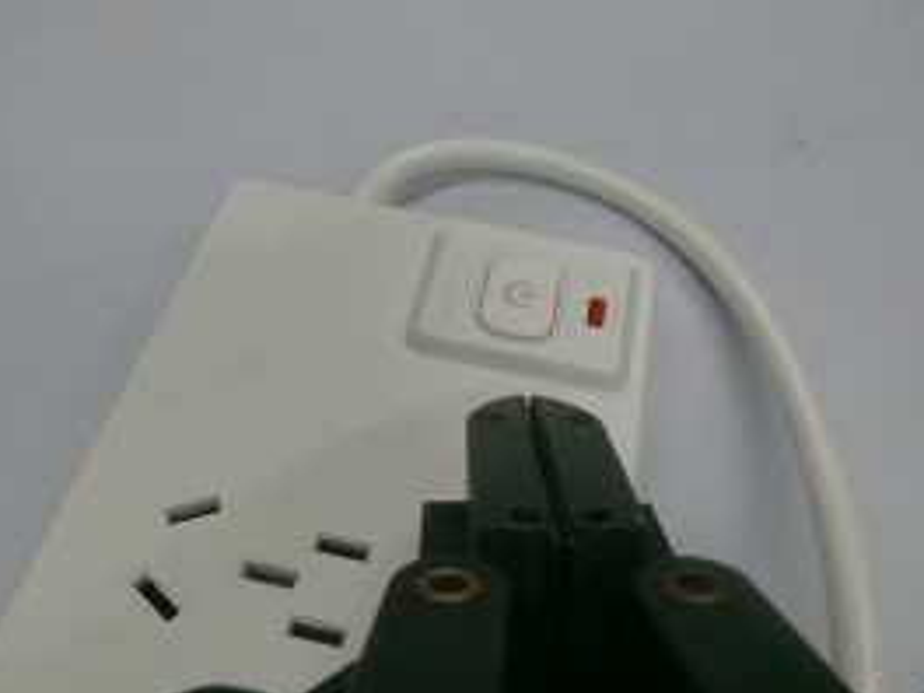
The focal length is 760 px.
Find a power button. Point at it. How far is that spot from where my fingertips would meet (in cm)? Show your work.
Where the fingertips would meet: at (513, 471), depth ≈ 11.4 cm
Power button: at (523, 288), depth ≈ 13.7 cm
Forward = object depth - fingertip depth = 13.7 - 11.4 = 2.3 cm
Right of the fingertips ≈ 0.4 cm
Down from the fingertips ≈ -3.1 cm
Straight-line distance = √(forward² + right² + down²) = √(2.3² + 0.4² + (-3.1)²) = 3.9 cm
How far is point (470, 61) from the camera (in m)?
0.21
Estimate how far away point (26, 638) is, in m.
0.10
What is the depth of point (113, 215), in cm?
17.6
